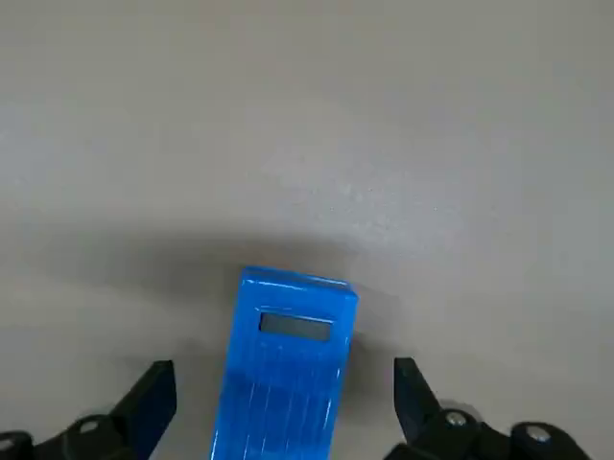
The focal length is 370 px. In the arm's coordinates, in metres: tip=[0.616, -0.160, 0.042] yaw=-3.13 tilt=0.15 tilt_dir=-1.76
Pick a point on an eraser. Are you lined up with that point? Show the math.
Eraser: pixel (286, 360)
Where the gripper would land: (288, 359)
Gap right in the picture ≈ 0.000 m
Gap up in the picture ≈ -0.001 m
Picture right, in the arm's axes = (cos(yaw), sin(yaw)) = (cos(-3.13), sin(-3.13)) = (-1.000, -0.012)
Picture up, in the arm's axes = (-sin(yaw), cos(yaw)) = (0.012, -1.000)
Move = gap right * picture right + gap up * picture up = 0.000 * (-1.000, -0.012) + (-0.001) * (0.012, -1.000) = (0.000, 0.001) m
New position = tip + move = (0.616, -0.160) + (0.000, 0.001) = (0.616, -0.159) m
Distance to move = sqrt(0.000^2 + 0.001^2) = 0.001 m
Lined up (within 0.02 m)? 0.001 < 0.02, so yes
